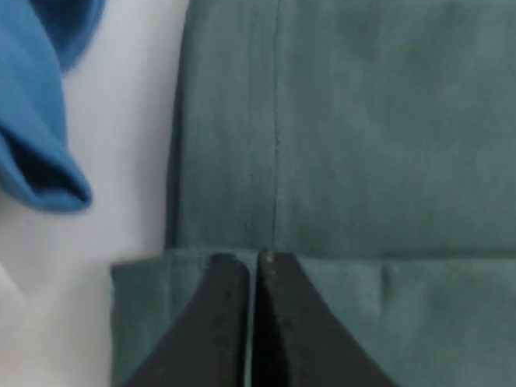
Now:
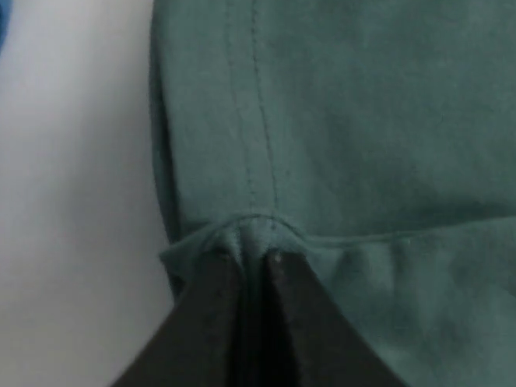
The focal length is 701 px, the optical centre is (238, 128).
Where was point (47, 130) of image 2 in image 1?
[138, 105]
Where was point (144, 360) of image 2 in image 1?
on the gripper
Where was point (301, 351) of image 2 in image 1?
on the gripper
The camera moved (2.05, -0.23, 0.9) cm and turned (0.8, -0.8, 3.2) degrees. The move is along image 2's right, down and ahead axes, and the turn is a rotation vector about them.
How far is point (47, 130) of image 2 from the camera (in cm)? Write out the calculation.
In image 1: (138, 105)
Lens distortion: small
With the camera's turn undone = (138, 105) rotated by (-0.8, 0.8, -3.2) degrees = (147, 120)
Parallax in x = 147 - 47 = 100 px
Pixels from centre = 147 - 238 = -91 px
Depth = (focal length · move right - pixels from centre · move ahead) / parallax = (701 · 2.05 - (-91) · 0.9) / 100 = (1437.05 - (-81.9)) / 100 = 1518.95 / 100 = 15.2 cm
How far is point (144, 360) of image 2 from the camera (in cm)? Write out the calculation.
In image 1: it moves with the camera, so can't triangulate
Depth by eye ≈ 8.2 cm
